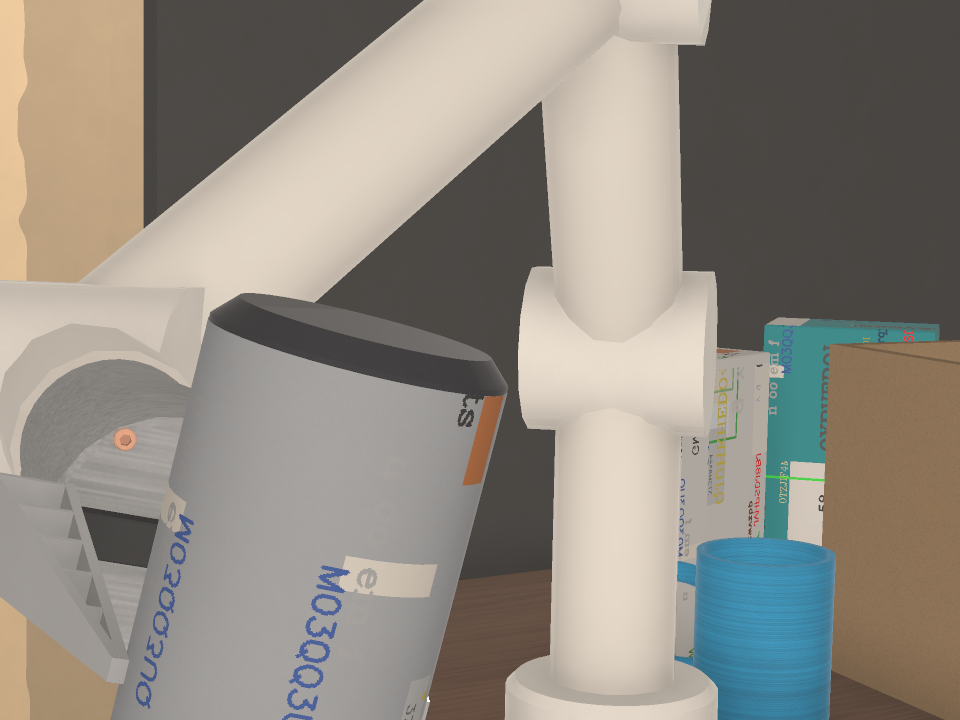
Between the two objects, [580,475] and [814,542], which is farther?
[814,542]

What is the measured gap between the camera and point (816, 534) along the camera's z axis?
3.609 ft

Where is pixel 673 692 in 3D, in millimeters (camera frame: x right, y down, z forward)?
(83, 143, 770)

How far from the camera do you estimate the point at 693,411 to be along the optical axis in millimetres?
744

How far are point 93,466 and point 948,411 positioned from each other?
0.545 m

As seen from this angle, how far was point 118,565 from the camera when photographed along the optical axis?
1.315ft

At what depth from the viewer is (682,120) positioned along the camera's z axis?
1180mm

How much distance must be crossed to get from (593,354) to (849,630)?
268mm

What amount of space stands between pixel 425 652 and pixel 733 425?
2.229ft

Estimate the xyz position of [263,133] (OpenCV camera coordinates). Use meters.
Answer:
(-0.072, -0.075, 0.595)

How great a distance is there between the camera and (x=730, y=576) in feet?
2.702

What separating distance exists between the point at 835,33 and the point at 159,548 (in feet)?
3.348

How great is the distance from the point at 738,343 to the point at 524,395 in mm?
496

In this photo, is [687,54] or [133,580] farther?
[687,54]

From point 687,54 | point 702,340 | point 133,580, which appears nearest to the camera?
point 133,580

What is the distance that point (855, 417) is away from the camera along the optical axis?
2.989ft

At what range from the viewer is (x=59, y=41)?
319.6cm

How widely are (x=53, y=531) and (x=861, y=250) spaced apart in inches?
38.70

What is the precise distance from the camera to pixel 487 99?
2.014 ft

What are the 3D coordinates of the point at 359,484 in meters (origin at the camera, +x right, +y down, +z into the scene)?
(-0.019, 0.020, 0.287)

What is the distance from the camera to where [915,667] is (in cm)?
87.3

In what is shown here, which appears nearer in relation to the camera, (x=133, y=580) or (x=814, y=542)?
(x=133, y=580)

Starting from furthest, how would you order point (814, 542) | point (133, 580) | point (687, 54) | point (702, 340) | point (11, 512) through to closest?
point (687, 54), point (814, 542), point (702, 340), point (133, 580), point (11, 512)
